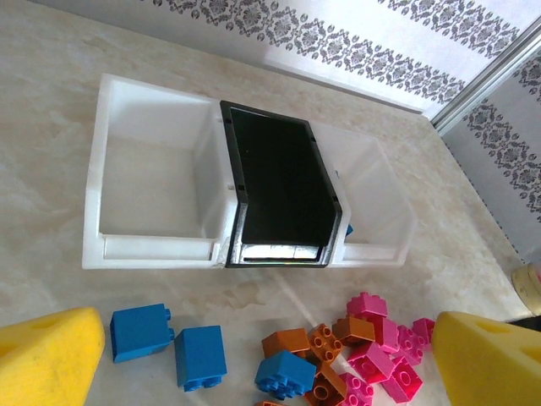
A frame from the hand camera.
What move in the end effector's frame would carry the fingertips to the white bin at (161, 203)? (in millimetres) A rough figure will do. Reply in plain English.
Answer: Move 114 millimeters left, 82 millimeters down and 250 millimeters forward.
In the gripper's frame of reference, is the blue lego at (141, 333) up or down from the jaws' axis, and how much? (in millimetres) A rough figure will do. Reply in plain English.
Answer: 123 millimeters down.
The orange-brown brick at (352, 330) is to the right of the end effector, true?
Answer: yep
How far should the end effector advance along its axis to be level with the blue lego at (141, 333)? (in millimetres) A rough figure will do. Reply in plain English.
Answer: The blue lego at (141, 333) is 111 millimeters ahead.
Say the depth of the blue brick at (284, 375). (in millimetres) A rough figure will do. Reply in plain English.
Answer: Close to 261 millimeters.
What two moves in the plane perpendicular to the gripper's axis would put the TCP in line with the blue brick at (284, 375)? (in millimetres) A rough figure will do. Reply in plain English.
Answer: Move 14 millimeters right and 163 millimeters down.
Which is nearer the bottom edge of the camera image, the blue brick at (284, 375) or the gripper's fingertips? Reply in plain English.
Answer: The blue brick at (284, 375) is closer to the bottom edge than the gripper's fingertips.
